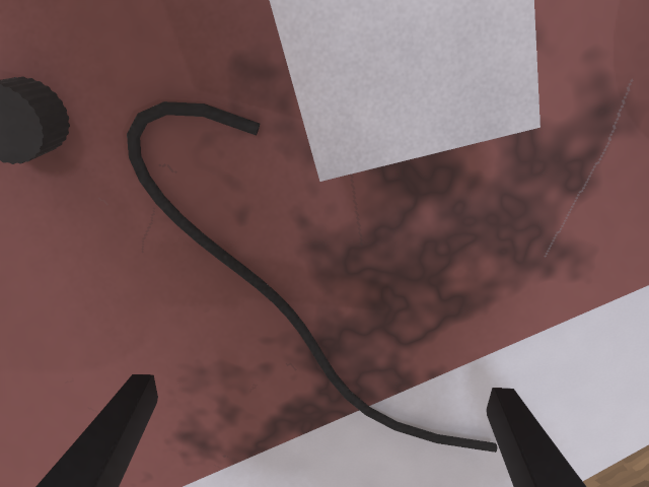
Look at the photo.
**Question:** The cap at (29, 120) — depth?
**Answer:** 12.1 centimeters

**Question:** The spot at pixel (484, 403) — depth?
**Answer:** 18.5 centimeters

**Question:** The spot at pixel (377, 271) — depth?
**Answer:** 15.6 centimeters

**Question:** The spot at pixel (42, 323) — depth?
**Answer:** 16.9 centimeters

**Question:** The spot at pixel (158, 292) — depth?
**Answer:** 16.2 centimeters

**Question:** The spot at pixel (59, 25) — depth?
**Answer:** 12.3 centimeters

